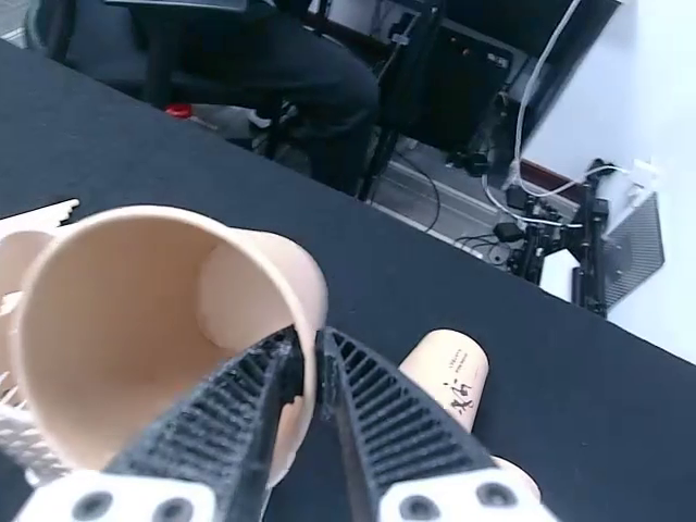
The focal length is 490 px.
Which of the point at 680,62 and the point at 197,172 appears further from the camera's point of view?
the point at 680,62

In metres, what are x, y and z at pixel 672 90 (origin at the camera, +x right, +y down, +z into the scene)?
(0.892, -0.441, 1.331)

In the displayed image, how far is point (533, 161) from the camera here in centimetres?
171.5

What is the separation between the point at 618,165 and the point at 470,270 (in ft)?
4.27

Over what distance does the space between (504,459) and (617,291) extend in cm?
90.0

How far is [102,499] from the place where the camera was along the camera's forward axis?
0.08 meters

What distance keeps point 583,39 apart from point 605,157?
14.13 inches

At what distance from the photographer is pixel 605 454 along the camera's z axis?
38.0cm

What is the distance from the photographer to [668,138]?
122.7 centimetres

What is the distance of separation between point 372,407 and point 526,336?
0.37m

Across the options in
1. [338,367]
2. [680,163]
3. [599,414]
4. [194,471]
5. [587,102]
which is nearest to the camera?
[194,471]

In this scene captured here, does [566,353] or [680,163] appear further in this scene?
[680,163]

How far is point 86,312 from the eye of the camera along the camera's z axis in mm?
149

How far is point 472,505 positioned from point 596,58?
163.0cm

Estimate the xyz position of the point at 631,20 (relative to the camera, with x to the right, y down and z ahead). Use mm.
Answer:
(770, -623, 1312)

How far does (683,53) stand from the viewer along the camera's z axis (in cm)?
126.7

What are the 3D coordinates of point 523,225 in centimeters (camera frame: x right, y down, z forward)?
(58.2, -9.2, 158.4)

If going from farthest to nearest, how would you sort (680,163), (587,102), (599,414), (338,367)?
(587,102) > (680,163) > (599,414) > (338,367)

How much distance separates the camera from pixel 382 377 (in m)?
0.11

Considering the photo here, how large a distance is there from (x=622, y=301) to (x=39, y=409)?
1175 mm

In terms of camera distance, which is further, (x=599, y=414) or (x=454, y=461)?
(x=599, y=414)

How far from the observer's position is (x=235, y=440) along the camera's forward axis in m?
0.09

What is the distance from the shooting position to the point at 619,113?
4.764 ft
